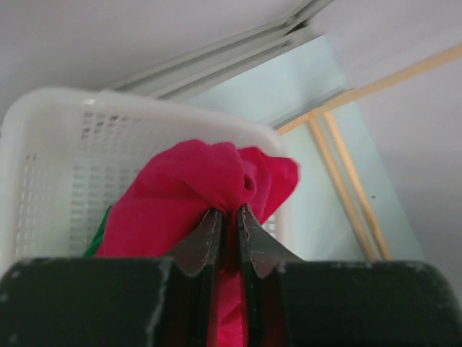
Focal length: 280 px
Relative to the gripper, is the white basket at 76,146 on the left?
yes
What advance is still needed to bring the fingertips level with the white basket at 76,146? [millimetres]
Measured along the approach axis, the fingertips are short of the white basket at 76,146 by 133 millimetres.
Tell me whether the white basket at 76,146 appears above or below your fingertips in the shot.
In the shot, the white basket at 76,146 is above the fingertips.
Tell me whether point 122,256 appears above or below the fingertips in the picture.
In the picture, point 122,256 is below the fingertips.
